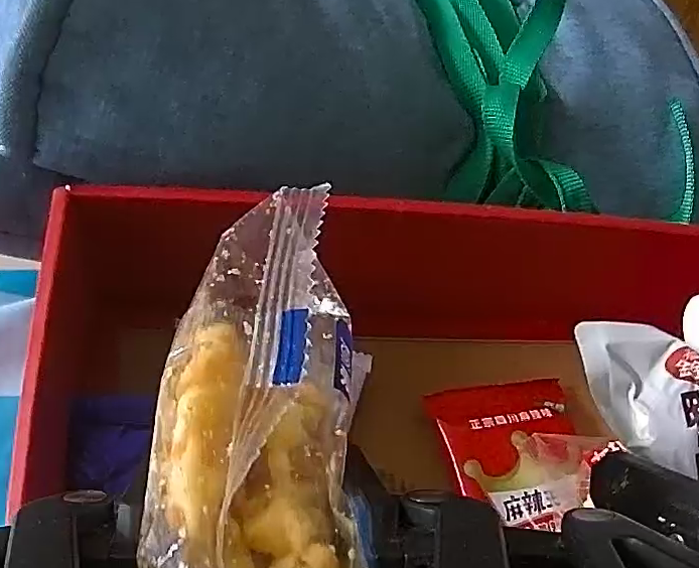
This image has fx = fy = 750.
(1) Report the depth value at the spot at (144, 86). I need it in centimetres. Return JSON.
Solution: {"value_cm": 23.9}
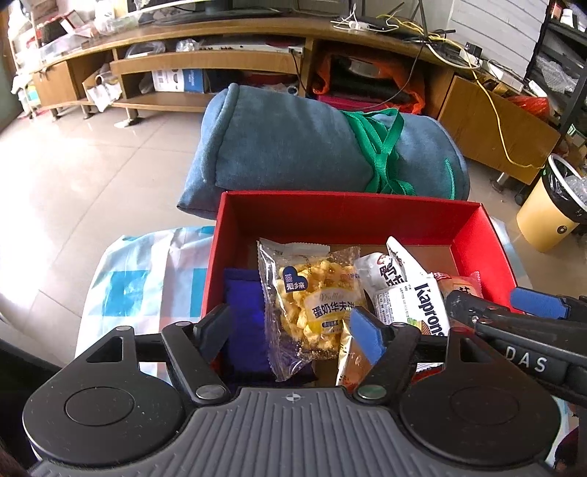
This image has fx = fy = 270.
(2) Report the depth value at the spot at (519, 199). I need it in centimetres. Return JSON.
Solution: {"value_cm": 77.6}
